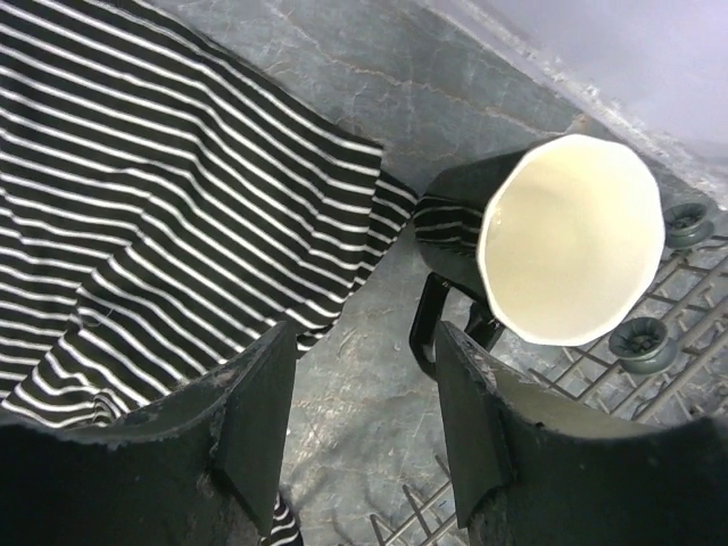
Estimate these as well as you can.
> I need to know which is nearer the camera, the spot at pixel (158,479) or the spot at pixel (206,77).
spot at pixel (158,479)
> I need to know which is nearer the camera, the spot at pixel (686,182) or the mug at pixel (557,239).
mug at pixel (557,239)
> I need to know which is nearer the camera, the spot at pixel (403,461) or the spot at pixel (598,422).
spot at pixel (598,422)
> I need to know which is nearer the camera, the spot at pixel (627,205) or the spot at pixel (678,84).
spot at pixel (627,205)
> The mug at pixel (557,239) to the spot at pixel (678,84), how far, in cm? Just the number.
10.4
